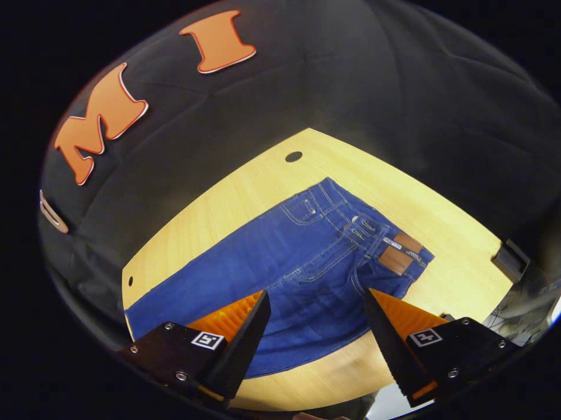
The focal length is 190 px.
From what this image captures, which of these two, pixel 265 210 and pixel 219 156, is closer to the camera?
pixel 265 210

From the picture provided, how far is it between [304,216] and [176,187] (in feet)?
1.398

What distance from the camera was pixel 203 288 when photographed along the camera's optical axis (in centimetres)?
35.2

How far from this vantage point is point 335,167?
420 mm

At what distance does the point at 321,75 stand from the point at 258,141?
1.052ft

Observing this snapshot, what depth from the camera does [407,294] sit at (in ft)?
0.621

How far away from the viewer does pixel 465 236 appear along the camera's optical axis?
0.183 meters

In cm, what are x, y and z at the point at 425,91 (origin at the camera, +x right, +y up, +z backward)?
(51.5, 53.2, -40.2)

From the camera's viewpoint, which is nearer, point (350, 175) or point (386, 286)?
point (386, 286)

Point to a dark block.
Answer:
(511, 259)

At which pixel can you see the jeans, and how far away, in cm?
(311, 262), 29.3 cm

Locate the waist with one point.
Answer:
(372,230)

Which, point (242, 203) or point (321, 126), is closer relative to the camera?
point (242, 203)

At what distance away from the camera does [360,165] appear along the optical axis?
38.6cm

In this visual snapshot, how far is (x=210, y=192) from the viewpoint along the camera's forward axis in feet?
1.929

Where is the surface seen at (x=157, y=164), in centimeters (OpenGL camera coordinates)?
(-36.3, 14.9, -44.2)

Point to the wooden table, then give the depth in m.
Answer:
[264, 180], 0.499 m

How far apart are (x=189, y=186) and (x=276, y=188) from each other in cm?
30.1

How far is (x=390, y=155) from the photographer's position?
592mm

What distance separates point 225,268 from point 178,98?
47.7 cm

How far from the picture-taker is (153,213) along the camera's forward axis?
546mm
